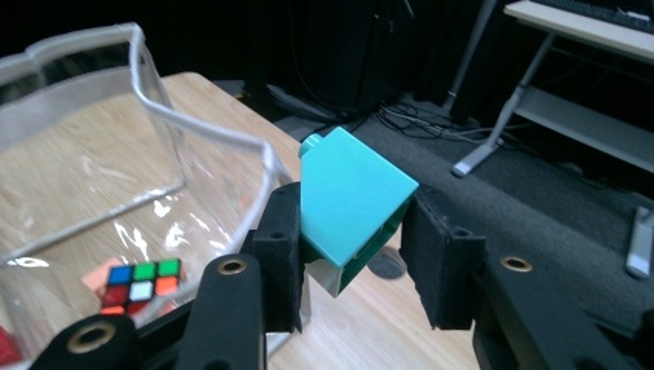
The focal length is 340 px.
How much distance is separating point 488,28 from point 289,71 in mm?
1020

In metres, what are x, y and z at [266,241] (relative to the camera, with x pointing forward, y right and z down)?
(0.068, -0.012, 0.011)

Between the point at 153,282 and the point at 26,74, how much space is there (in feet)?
0.58

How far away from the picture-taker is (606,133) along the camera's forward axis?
57.46 inches

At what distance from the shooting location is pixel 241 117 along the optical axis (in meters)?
0.58

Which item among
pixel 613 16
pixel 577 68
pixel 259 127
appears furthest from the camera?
pixel 577 68

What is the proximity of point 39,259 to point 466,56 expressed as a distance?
2042mm

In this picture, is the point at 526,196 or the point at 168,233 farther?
the point at 526,196

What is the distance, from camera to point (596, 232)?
144.2cm

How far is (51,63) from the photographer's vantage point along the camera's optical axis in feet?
0.83

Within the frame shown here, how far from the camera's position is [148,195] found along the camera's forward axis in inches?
16.32

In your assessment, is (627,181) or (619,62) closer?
(619,62)

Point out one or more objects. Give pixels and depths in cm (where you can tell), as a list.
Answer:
- pouch [193, 131]: 19.6 cm
- teal block [350, 191]

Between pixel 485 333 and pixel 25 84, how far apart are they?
0.32 m

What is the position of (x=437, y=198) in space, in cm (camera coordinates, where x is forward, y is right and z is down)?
(8.5, 2.8, 0.3)

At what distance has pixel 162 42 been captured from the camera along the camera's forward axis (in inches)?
51.89

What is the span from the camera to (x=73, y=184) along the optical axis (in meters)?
0.41

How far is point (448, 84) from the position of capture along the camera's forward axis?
2.01 metres
